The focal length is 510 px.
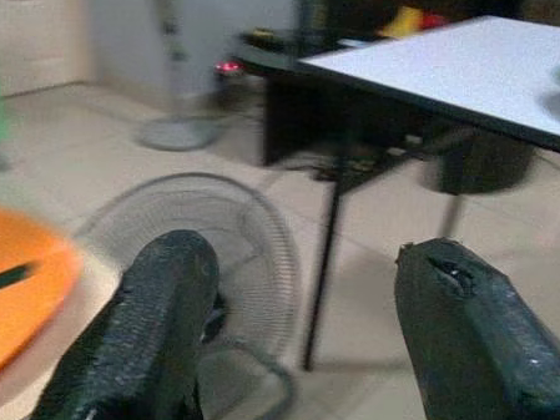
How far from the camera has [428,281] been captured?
3.24 inches

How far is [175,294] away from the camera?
73 mm

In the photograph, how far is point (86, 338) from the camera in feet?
0.214

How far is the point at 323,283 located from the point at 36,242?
2.221ft

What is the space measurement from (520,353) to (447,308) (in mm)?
15

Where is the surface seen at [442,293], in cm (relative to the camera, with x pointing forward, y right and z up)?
(7.7, 2.5, -1.3)

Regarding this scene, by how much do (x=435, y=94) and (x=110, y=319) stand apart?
0.672m

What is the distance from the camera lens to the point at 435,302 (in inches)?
3.13

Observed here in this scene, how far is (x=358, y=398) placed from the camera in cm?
105.3

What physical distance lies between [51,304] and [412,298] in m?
0.248

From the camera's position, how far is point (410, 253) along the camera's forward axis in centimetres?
9.4

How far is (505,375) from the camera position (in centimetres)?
6.1

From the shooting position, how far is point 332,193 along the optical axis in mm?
850

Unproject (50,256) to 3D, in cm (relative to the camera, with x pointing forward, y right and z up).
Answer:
(31.9, -14.6, -3.0)

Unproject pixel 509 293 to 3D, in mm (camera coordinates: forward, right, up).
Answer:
(74, 33, -12)

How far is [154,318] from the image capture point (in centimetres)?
6.7

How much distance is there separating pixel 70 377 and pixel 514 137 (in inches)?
24.24
